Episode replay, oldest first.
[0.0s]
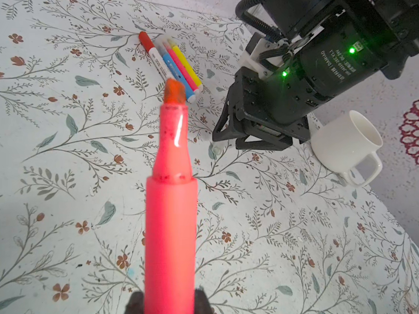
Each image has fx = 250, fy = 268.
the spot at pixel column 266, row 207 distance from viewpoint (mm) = 394
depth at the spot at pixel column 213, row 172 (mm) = 370
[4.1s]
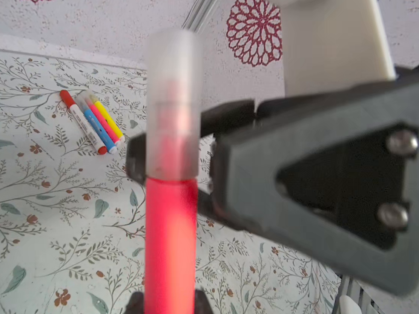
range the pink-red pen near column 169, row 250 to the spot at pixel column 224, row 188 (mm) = 24
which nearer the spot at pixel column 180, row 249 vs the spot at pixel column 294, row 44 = spot at pixel column 180, row 249
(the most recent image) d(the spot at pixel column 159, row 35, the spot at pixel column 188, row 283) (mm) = 65
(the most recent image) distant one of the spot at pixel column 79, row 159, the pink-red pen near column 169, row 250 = spot at pixel column 79, row 159
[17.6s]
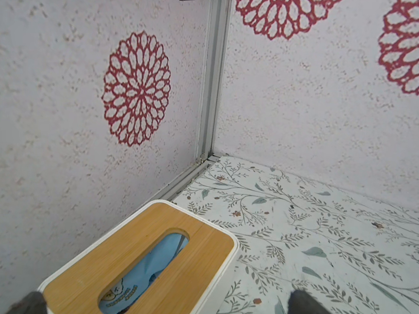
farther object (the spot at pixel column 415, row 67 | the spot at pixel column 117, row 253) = spot at pixel column 415, row 67
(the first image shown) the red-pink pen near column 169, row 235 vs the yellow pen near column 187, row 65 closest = red-pink pen
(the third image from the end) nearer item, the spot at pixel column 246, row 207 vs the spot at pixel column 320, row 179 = spot at pixel column 246, row 207
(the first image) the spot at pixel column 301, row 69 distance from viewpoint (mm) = 259
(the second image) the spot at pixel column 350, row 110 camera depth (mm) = 78
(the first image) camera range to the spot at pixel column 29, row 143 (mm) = 240
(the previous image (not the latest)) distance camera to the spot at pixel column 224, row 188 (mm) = 60
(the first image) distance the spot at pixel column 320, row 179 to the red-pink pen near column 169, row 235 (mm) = 505
